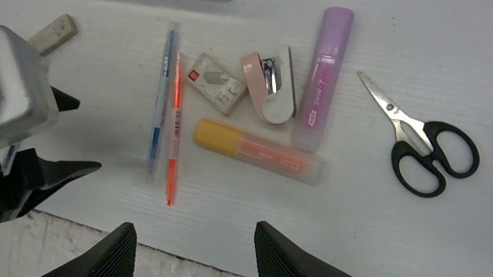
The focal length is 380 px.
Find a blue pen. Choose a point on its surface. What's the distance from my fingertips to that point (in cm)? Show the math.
Where the fingertips would meet: at (194, 224), depth ≈ 14.9 cm
Blue pen: at (169, 51), depth ≈ 36.1 cm
Ahead = object depth − fingertip depth = 36.1 − 14.9 = 21.2 cm
Right of the fingertips ≈ -2.6 cm
Down from the fingertips ≈ -13.8 cm
Total distance = √(ahead² + right² + down²) = √(21.2² + (-2.6)² + (-13.8)²) = 25.4 cm
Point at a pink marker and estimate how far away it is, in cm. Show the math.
Pixel: (338, 19)
Edge pixels: (304, 149), (341, 7)
Span in pixels = √((341 − 304)² + (149 − 7)²) = 147 px
True span ≈ 11.6 cm
Depth = focal length × true span / span in pixels = 380 × 11.6 / 147 = 30.0 cm
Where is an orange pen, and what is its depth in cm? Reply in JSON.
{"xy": [176, 100], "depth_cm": 35.8}
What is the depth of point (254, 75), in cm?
31.8
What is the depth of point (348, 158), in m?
0.320
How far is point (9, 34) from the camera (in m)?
0.155
